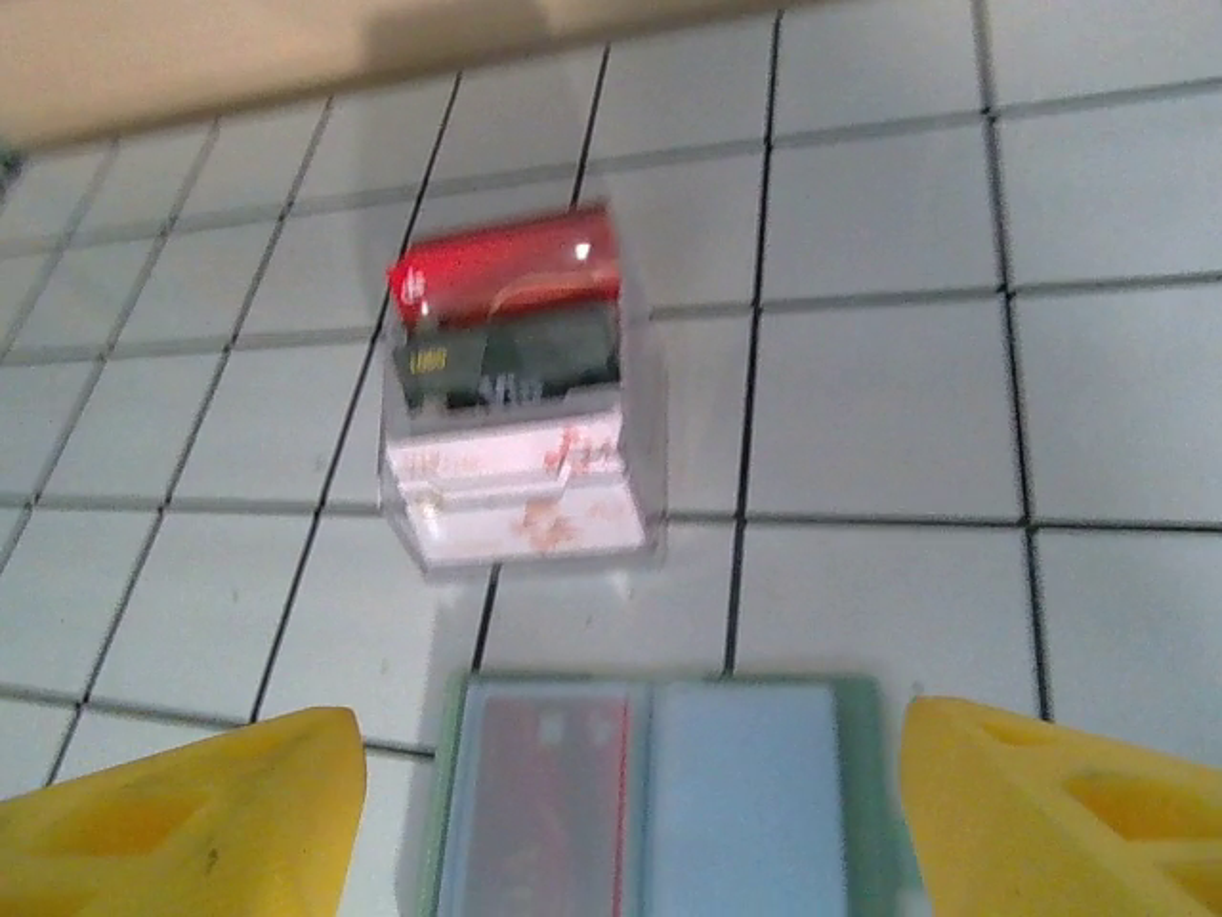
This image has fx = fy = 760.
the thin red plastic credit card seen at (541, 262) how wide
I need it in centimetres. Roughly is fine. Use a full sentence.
The thin red plastic credit card seen at (541, 262) is approximately 3 cm in width.
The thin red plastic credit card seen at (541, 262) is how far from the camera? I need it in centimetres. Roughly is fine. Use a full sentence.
The range from the camera to the thin red plastic credit card seen at (541, 262) is 29 cm.
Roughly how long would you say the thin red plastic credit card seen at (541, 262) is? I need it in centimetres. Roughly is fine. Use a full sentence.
Measured along its longest side, the thin red plastic credit card seen at (541, 262) is about 10 cm.
